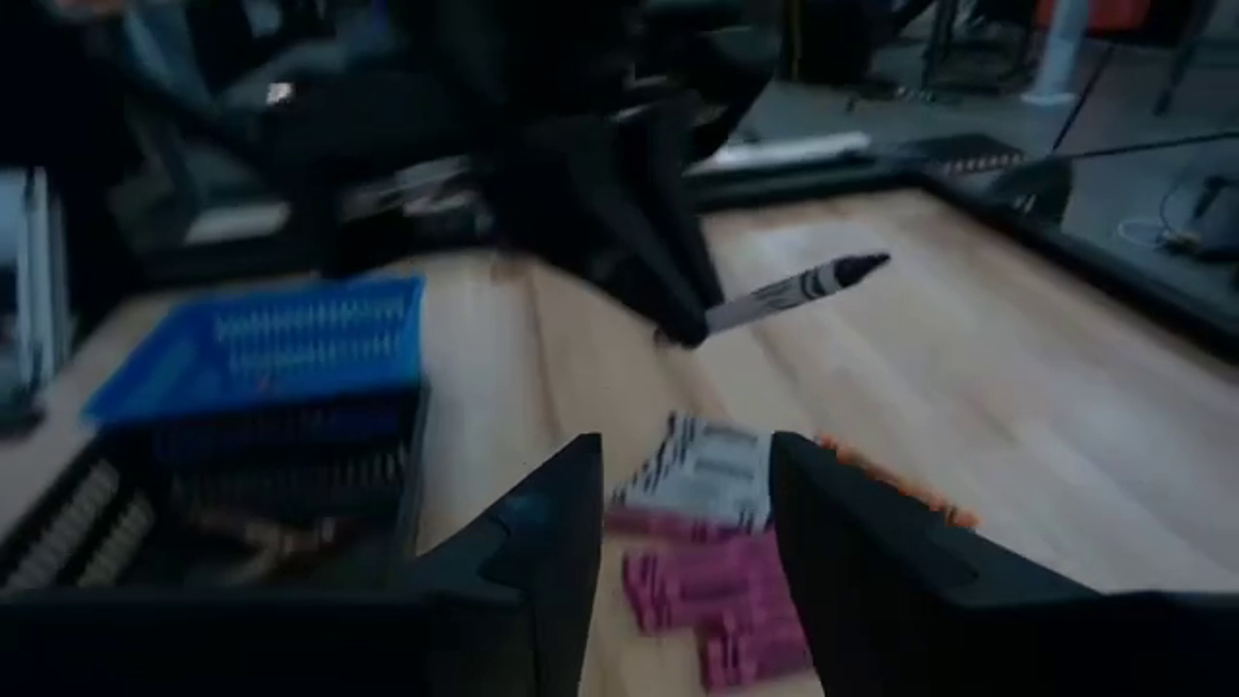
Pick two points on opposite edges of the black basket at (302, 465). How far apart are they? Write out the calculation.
True size ≈ 15.6 cm
Edges: (47, 493), (420, 485)
Size in the image = √((420 − 47)² + (493 − 485)²) = 373 px
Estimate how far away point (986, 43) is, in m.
4.053
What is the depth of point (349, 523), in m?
0.295
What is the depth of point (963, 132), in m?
3.244
